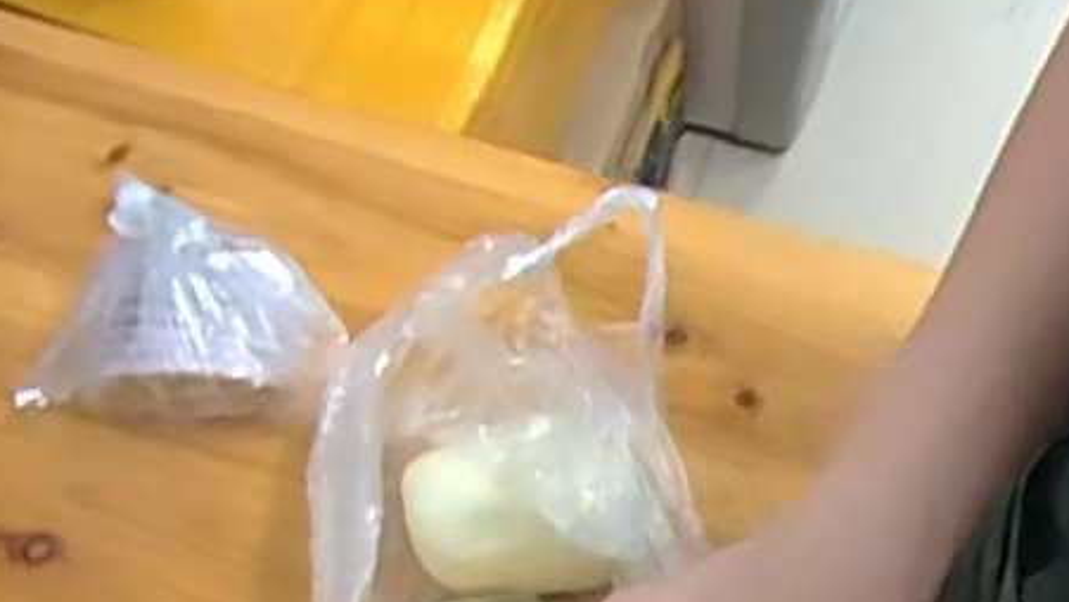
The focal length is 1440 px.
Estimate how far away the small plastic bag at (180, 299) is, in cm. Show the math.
Endpoints: (80, 288), (319, 404)
True size ≈ 11.4 cm
Apparent size = √((319 − 80)² + (404 − 288)²) = 266 px
Distance from the camera = focal length × true size ÷ apparent size = 1440 × 11.4 ÷ 266 = 61.7 cm
